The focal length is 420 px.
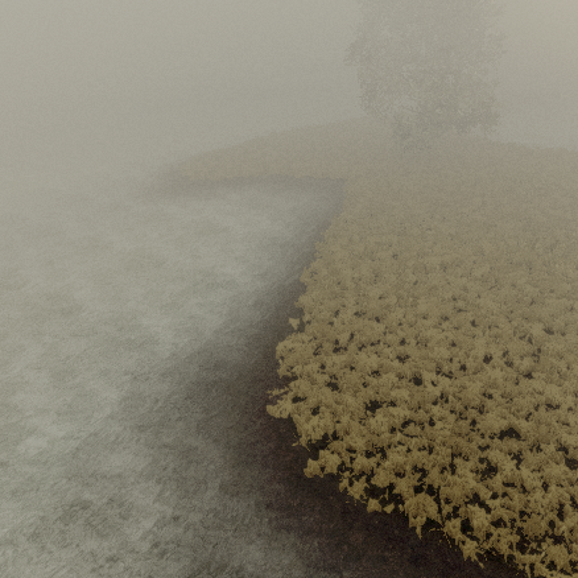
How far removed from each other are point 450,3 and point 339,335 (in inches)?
1138

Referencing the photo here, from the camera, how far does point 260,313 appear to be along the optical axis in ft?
62.3

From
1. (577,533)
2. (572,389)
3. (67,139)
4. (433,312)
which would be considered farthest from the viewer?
(67,139)

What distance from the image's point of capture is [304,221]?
90.5 feet

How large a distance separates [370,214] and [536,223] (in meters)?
9.85

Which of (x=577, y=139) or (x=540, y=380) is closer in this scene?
(x=540, y=380)

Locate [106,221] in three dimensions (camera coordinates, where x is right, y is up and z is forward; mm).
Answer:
(-12911, 5029, 30893)

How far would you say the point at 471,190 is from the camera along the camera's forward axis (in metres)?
28.8

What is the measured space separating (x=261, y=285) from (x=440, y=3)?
89.9ft

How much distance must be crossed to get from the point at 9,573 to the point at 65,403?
5.38 m

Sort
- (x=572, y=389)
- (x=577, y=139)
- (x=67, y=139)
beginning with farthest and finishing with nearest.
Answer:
(x=67, y=139) > (x=577, y=139) > (x=572, y=389)

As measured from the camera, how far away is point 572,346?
1483 cm

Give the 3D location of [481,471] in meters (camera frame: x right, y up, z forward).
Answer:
(5.15, -4.80, 11.55)

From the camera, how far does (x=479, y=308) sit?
54.8ft

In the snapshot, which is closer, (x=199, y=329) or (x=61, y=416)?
(x=61, y=416)

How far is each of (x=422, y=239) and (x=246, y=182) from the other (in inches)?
724

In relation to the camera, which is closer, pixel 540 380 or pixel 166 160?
pixel 540 380
